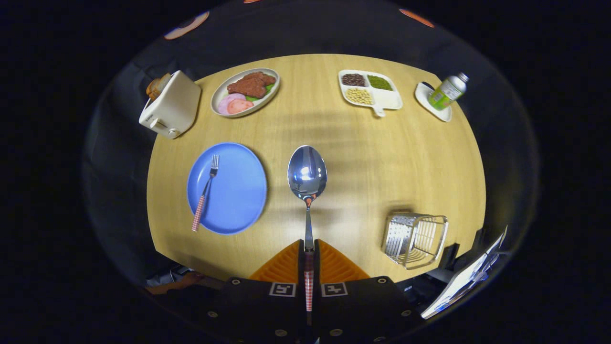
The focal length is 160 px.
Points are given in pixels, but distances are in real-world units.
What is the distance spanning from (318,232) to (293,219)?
0.185ft

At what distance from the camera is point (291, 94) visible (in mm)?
334

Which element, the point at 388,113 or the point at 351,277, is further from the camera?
the point at 388,113

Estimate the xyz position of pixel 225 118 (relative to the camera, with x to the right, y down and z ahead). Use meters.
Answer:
(-0.222, -0.179, 0.339)

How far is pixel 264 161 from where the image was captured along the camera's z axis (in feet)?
1.026

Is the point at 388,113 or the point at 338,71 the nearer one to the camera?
the point at 388,113

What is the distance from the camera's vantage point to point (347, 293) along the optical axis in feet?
0.182

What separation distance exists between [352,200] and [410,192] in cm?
12.7

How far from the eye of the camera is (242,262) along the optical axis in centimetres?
28.2

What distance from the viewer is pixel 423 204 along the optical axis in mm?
268

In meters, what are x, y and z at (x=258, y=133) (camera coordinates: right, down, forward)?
(-0.114, -0.116, 0.324)

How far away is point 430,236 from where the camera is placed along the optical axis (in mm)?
255

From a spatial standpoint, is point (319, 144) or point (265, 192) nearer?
point (265, 192)

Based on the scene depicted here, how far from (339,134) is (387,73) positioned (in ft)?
1.034

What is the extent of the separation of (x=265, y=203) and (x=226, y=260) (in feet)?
0.645

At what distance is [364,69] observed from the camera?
333 millimetres

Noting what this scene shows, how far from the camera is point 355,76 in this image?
0.320m

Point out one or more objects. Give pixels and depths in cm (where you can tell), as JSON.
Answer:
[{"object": "fork", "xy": [205, 191], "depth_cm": 28.9}, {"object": "worktop", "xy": [372, 157], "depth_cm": 29.2}, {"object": "wire cutlery holder", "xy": [414, 238]}, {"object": "blue plate", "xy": [238, 191], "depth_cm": 29.7}, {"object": "spoon", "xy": [307, 177], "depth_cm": 16.7}]
